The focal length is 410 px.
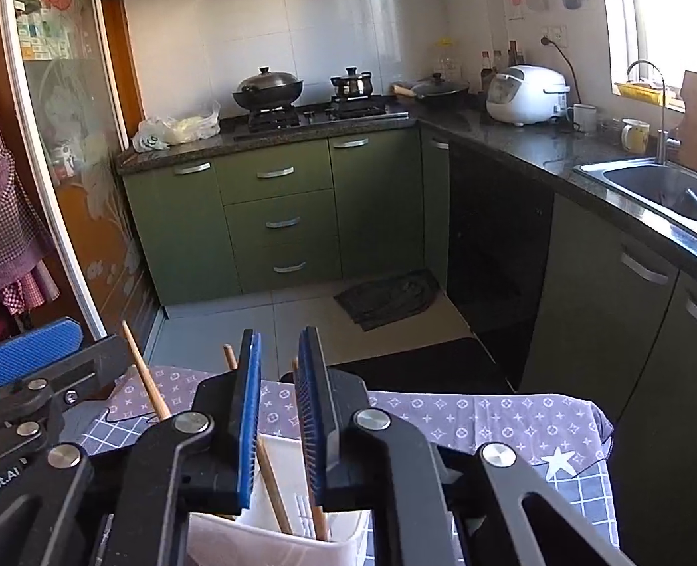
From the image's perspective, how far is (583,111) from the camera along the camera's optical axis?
1213 mm

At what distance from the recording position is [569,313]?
89.4 centimetres

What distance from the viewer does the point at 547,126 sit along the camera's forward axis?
4.232 ft

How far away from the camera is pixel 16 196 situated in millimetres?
884

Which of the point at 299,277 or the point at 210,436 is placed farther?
the point at 299,277

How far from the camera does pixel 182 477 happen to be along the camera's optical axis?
0.065 metres

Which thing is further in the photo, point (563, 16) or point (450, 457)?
point (563, 16)

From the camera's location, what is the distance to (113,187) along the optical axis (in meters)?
1.427

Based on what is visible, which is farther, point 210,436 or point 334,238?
point 334,238

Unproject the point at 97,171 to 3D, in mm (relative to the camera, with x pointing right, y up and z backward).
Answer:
(-927, 409, -1279)

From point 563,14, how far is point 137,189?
1877mm

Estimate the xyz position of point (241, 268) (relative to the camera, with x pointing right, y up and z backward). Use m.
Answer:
(-0.475, 0.065, -1.782)

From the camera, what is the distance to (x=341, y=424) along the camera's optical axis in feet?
0.275

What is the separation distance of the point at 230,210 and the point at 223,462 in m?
1.661

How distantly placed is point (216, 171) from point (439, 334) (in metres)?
1.116

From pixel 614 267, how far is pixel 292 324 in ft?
4.455

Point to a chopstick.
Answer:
[274, 485]

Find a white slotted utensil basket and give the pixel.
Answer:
[278, 565]

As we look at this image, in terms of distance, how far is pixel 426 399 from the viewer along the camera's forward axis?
0.447 meters
